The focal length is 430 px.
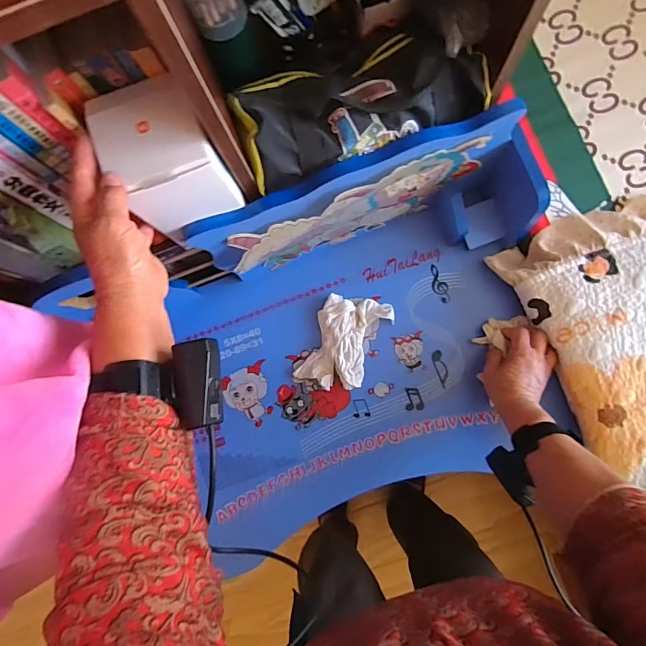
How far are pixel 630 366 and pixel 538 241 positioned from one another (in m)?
0.204

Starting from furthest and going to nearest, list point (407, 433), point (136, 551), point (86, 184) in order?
point (407, 433) > point (86, 184) > point (136, 551)

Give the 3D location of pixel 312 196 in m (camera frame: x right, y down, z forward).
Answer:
(-0.012, -0.144, 0.488)

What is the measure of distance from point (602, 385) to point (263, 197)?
1.611 ft

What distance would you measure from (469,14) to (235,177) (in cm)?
28.0

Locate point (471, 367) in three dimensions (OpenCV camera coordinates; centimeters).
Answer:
(22.7, 6.8, 65.3)

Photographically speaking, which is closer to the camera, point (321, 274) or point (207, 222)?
point (207, 222)

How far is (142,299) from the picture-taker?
0.359m

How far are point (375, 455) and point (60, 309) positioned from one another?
0.527 metres

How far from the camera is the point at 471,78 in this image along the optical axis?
0.456 metres

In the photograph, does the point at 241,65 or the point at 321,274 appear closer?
the point at 241,65

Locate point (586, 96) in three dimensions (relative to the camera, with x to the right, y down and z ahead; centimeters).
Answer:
(39.3, -33.7, 63.8)

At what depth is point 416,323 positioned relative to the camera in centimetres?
66.6

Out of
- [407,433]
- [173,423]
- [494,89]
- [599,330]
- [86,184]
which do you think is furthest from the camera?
[407,433]

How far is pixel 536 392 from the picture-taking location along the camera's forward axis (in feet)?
1.841

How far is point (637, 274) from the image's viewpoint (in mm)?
567

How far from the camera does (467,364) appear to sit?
65.3cm

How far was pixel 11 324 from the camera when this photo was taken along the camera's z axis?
1.062ft

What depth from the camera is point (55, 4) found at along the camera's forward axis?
228 mm

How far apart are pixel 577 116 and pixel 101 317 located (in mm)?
696

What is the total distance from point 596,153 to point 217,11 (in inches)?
21.75

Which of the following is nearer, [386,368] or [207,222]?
[207,222]

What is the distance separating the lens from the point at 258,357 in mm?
681
